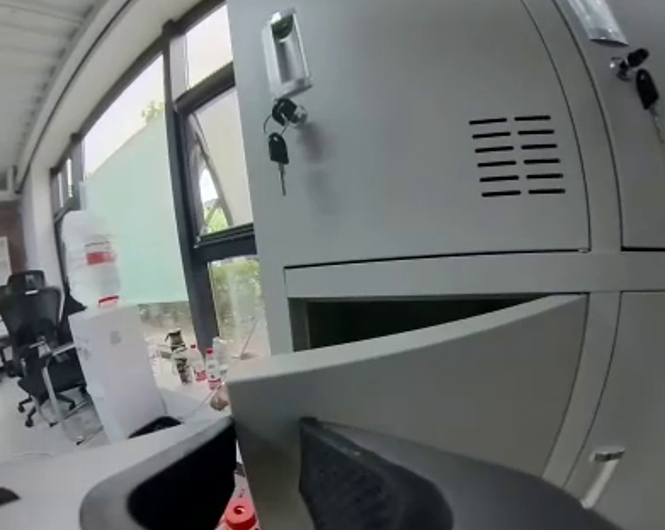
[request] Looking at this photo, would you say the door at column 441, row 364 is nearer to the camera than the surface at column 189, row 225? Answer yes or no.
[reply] yes
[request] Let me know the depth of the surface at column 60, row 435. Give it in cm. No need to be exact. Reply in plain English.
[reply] The estimated depth of the surface at column 60, row 435 from the camera is 83 cm.
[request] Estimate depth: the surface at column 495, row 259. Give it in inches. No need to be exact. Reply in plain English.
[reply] The distance between the lens and the surface at column 495, row 259 is 7 in.
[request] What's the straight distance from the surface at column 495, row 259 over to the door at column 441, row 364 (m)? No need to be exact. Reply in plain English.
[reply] The real-world distance between the surface at column 495, row 259 and the door at column 441, row 364 is approximately 0.12 m.
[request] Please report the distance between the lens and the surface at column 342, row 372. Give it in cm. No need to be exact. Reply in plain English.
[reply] The distance from the camera to the surface at column 342, row 372 is 10 cm.
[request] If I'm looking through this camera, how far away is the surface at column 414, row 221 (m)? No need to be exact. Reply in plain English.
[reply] The surface at column 414, row 221 lies at roughly 0.20 m from the camera.
